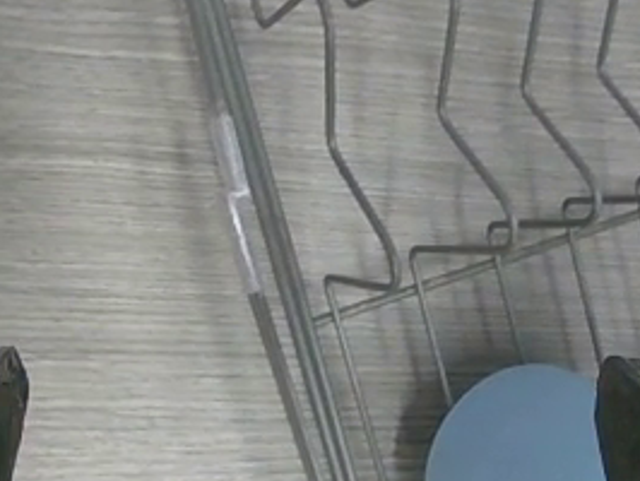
In this image, the depth of point x=605, y=272 is roughly 35.7 centimeters.
The range from the camera to point x=376, y=244 is 33.3 centimeters.
Point x=492, y=58 sits 34.2 centimeters from the camera.
The z-distance from the camera to point x=333, y=458 is 32.8 centimeters.
The distance between the lens and point x=504, y=30 is 34.4 centimeters.
Point x=427, y=27 has a depth from the camera of 33.6 centimeters.
